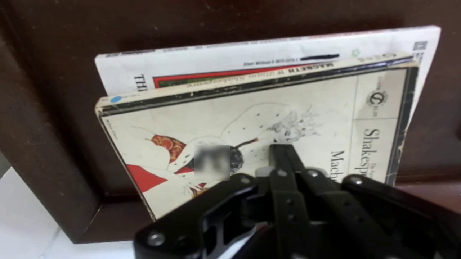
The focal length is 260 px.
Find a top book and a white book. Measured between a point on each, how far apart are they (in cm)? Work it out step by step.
Top book: at (324, 93), depth ≈ 14.6 cm
White book: at (215, 57), depth ≈ 15.0 cm
Difference in the image plane ≈ 6.4 cm
Depth difference = 15.0 − 14.6 = 0.4 cm
Distance = √(difference in the image plane² + depth difference²) = √(6.4² + 0.4²) = 6.4 cm
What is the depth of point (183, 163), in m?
0.17
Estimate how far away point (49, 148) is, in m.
0.20
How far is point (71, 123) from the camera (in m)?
0.20
